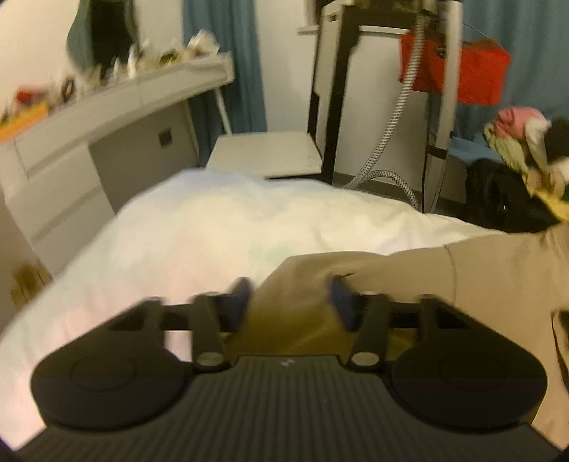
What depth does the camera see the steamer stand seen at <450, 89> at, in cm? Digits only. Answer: 49.3
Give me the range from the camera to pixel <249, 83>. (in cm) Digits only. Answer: 128.6
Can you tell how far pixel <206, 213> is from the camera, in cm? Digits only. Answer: 21.5
